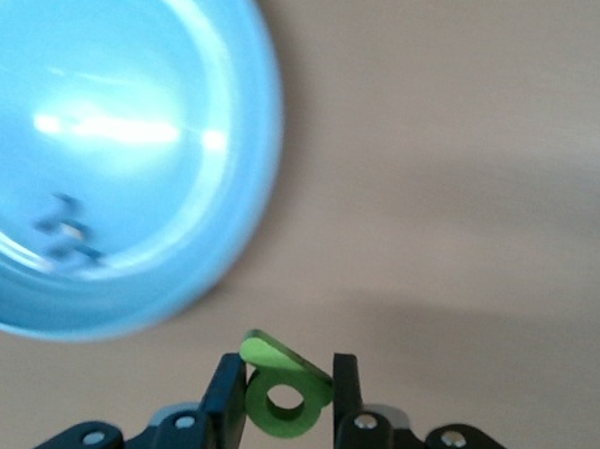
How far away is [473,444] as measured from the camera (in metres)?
0.107

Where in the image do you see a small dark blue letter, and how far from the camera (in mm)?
(68, 234), 240 mm

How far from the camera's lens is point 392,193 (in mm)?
232

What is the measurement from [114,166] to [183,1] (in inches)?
3.21

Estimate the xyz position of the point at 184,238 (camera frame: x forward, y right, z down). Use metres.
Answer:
(0.236, -0.053, 0.006)

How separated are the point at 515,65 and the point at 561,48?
2.1cm

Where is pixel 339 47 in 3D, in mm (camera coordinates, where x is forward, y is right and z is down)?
(226, 18, -80)

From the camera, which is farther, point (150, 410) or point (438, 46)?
point (150, 410)

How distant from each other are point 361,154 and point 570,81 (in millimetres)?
98

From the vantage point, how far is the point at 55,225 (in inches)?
9.54

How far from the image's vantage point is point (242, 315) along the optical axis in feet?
0.811

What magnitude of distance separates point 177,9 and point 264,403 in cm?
17.3

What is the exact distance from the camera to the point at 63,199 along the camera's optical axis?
24.3 cm

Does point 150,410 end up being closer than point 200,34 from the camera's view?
No

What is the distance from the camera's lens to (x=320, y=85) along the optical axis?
0.752 feet

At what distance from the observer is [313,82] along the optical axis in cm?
23.0

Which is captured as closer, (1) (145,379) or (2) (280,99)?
(2) (280,99)

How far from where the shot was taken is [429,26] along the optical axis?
0.221 m
